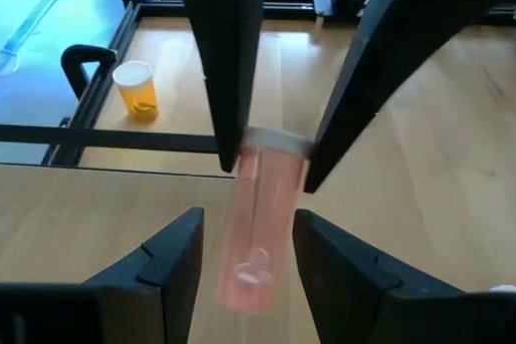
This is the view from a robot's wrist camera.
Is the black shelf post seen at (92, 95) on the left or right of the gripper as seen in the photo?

Left

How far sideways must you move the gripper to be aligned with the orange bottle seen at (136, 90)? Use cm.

10.7 centimetres left

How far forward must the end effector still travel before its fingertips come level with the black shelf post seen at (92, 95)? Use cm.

33.0 centimetres

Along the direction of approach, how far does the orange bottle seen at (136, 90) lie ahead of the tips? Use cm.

27.9 centimetres

